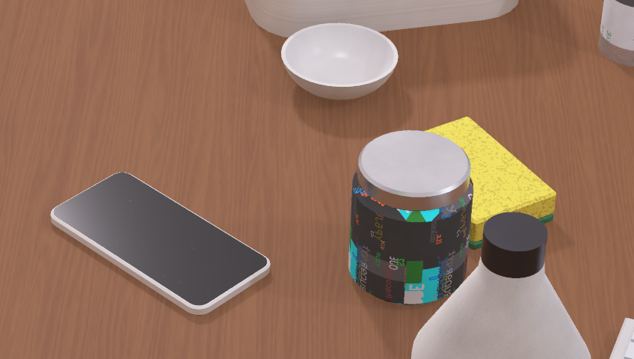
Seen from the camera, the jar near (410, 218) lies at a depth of 135 cm.
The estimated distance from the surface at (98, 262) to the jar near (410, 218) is 23 cm.
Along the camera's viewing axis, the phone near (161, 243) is 143 cm out.
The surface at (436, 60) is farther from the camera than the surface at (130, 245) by 22 cm.
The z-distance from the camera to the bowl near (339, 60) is 163 cm.
